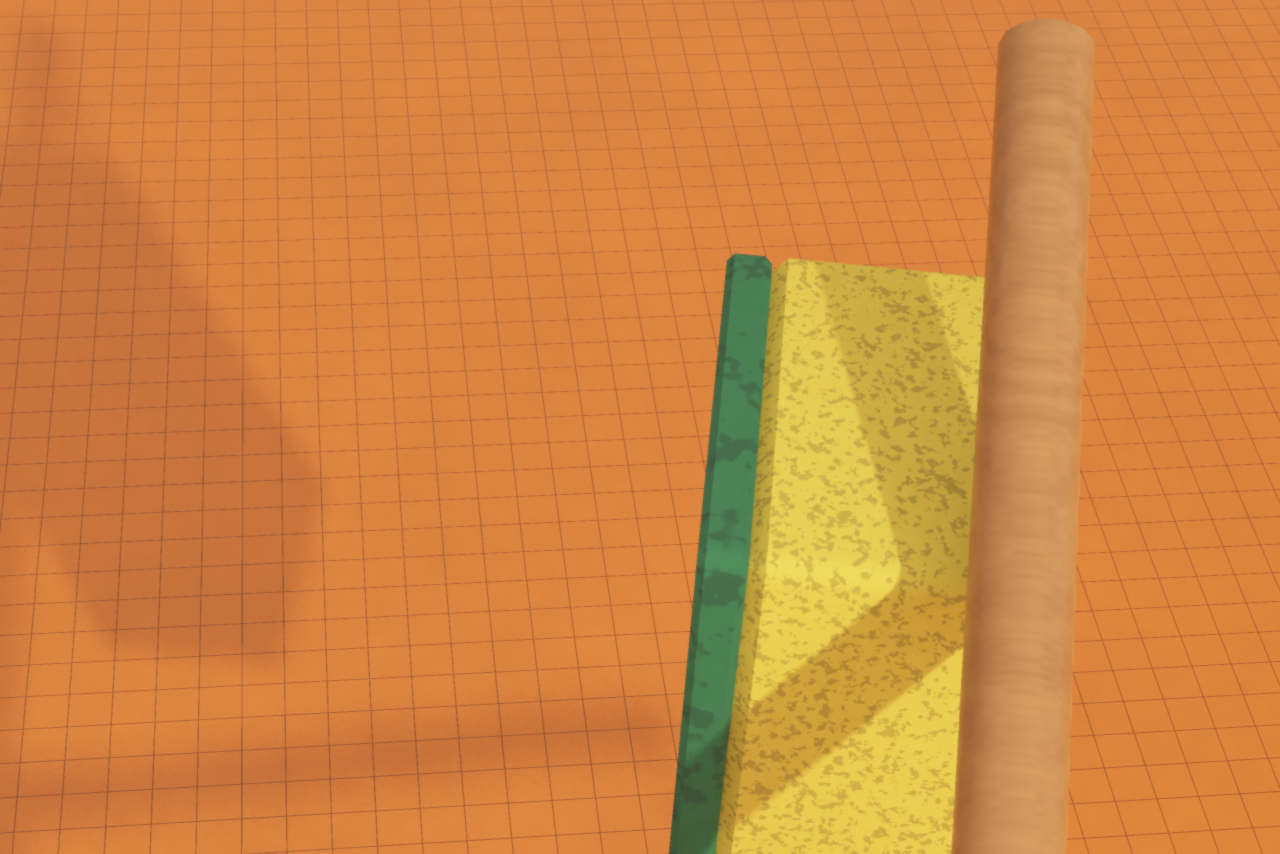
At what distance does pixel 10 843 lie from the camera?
0.552 m

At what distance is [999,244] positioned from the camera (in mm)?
287

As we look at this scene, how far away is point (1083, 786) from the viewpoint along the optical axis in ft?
1.905

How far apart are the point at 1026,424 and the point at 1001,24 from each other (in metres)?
0.572

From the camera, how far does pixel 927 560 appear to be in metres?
0.281

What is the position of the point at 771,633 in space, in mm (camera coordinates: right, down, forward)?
(15, 24, 287)

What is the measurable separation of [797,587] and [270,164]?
492mm

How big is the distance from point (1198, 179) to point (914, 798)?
0.496m

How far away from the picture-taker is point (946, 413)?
0.300m

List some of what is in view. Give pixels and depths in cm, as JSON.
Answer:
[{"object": "sponge", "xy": [831, 563], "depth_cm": 28.0}]

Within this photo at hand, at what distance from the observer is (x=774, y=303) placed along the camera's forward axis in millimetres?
316

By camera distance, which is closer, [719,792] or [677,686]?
[719,792]

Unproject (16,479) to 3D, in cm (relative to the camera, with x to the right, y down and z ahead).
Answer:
(-16.2, 1.4, 63.9)

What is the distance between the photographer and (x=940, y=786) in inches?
11.89

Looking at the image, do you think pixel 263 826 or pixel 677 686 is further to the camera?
pixel 677 686

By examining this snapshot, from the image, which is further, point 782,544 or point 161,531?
point 161,531

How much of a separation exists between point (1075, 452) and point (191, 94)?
1.774ft

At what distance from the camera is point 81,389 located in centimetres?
66.6
